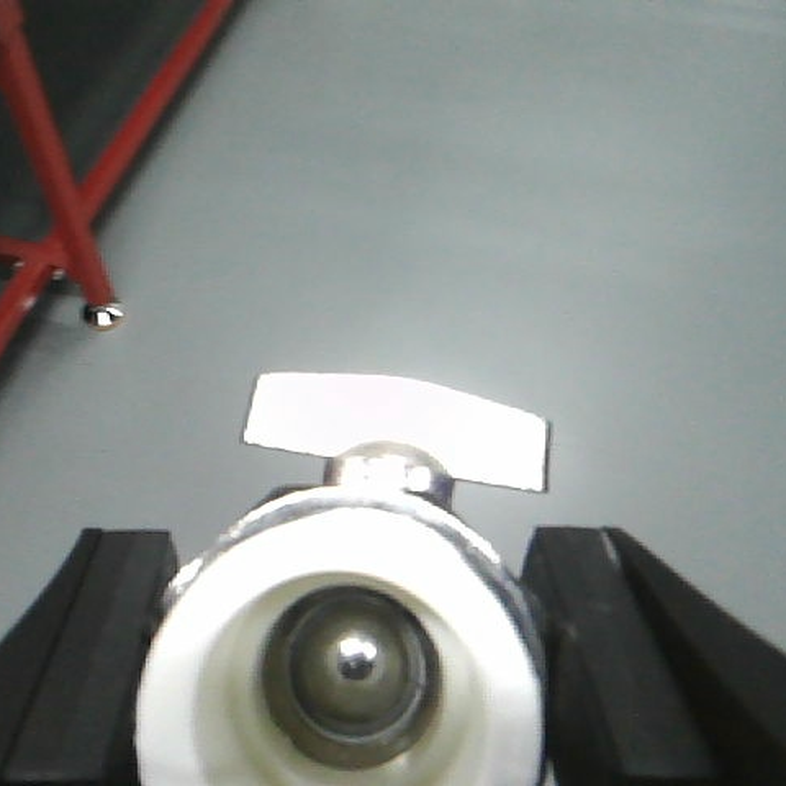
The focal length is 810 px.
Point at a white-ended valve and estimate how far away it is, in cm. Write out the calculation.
Location: (347, 642)
Edge pixels: (176, 579), (516, 583)
Size in pixels = √((516 − 176)² + (583 − 579)²) = 340 px
Real size ≈ 4.4 cm
Depth = focal length × real size ÷ size in pixels = 810 × 4.4 ÷ 340 = 10.5 cm
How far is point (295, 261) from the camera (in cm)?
162.6
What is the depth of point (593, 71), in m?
1.90
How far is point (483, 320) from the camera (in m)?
1.48
